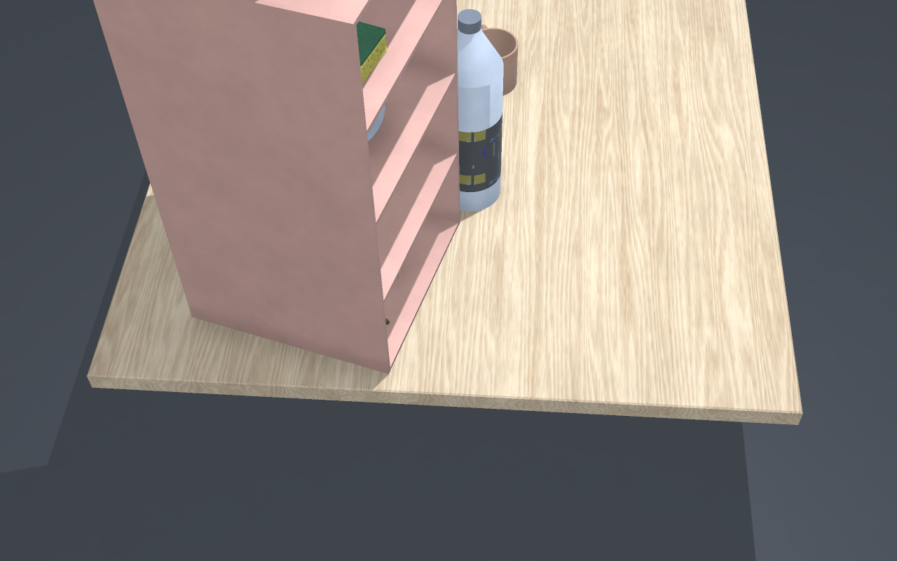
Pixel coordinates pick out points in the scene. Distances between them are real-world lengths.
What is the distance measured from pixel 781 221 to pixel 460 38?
1.29 metres

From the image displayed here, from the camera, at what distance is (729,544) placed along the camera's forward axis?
6.708 feet

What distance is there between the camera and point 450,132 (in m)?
1.51

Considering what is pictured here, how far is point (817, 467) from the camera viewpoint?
2138 millimetres

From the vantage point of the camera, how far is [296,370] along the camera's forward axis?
4.892ft

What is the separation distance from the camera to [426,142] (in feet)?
5.04

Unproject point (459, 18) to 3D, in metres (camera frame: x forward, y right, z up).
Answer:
(1.445, 0.014, 0.326)

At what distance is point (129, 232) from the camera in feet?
8.32

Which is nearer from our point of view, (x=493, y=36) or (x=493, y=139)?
(x=493, y=139)

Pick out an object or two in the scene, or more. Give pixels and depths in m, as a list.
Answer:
- bottle (478, 114): 1.518 m

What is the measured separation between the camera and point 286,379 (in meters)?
1.48

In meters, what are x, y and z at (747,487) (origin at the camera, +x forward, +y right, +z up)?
(2.115, 0.545, -0.378)

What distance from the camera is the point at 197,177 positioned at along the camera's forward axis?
1310mm

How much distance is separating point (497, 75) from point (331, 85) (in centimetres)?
41.6

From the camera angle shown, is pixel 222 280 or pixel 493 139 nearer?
pixel 222 280

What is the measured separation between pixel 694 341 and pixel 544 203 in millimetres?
308

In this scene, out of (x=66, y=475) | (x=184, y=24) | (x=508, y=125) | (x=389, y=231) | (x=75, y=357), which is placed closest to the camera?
(x=184, y=24)

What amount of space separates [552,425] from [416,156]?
841 mm
